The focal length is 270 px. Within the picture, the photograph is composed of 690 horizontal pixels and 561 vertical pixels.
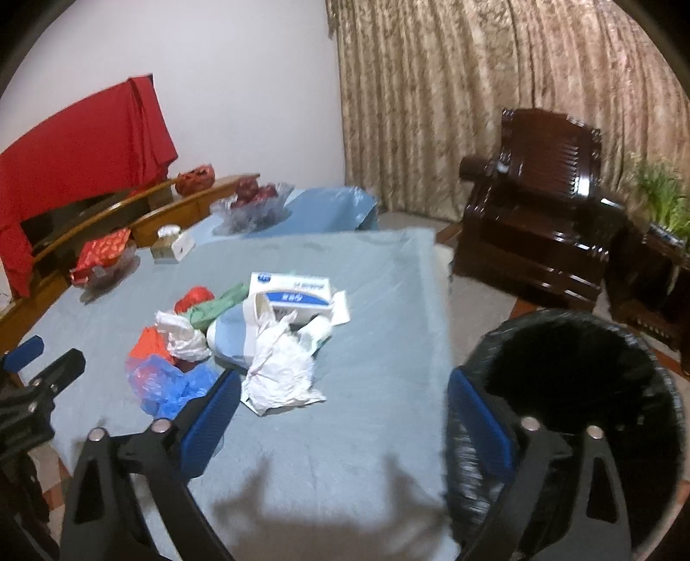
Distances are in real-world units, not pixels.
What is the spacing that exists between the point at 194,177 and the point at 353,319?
4.624 feet

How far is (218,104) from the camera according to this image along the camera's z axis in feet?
4.483

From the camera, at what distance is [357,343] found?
305 millimetres

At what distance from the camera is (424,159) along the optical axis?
6.376 feet

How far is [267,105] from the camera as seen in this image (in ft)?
5.428

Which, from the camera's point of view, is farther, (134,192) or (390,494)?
(134,192)

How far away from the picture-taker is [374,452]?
19.3 centimetres

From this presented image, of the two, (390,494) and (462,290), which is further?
(462,290)

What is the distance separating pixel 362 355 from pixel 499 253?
111.6 centimetres

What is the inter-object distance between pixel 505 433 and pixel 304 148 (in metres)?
2.459

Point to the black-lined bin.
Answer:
[604,345]

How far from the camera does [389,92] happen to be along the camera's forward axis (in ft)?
5.813

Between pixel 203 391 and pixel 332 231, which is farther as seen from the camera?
pixel 332 231

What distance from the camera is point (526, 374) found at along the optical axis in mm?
276

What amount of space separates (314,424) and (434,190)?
2208 millimetres

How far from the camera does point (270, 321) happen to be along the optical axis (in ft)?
0.879

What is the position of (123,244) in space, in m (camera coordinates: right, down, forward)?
(-0.655, -0.149, 0.571)

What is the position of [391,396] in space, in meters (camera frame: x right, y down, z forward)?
(0.044, 0.097, 0.239)
